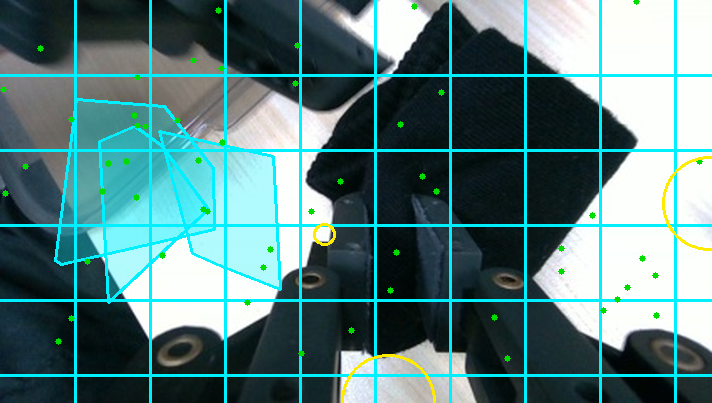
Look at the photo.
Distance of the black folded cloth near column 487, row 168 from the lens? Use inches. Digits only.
3.6
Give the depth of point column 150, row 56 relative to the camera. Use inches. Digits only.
7.0
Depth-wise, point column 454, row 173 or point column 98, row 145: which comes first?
point column 454, row 173
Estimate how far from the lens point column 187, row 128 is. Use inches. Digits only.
6.5
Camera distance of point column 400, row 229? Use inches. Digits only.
3.7
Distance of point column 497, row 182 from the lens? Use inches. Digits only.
3.6
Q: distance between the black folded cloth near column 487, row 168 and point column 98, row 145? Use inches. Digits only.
7.1
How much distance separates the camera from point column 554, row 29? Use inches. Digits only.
5.5
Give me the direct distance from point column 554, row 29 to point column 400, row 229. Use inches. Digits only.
4.3
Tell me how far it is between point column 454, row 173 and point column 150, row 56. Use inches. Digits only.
6.4
